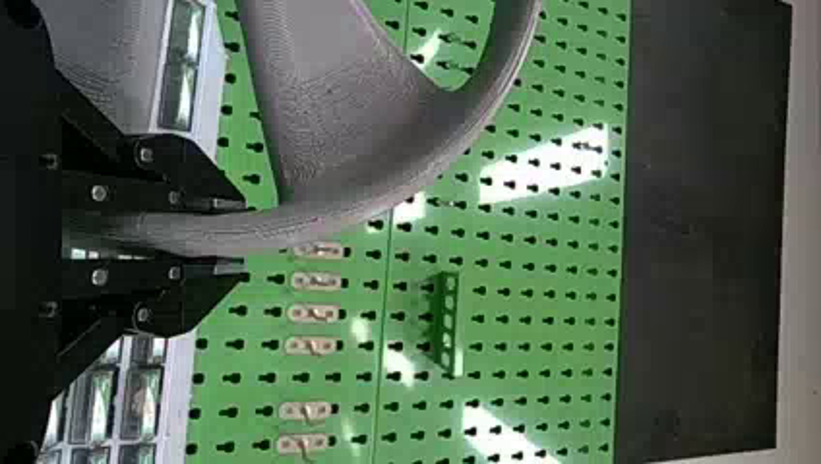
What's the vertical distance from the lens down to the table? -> It's 0.676 metres up.
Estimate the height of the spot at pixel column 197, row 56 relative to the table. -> Its height is 0.158 metres.
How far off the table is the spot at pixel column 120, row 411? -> Its height is 0.156 metres.
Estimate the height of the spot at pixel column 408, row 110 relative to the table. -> Its height is 0.520 metres.
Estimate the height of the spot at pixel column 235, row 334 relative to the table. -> It's 0.000 metres up.
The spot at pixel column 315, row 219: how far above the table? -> It's 0.544 metres up.
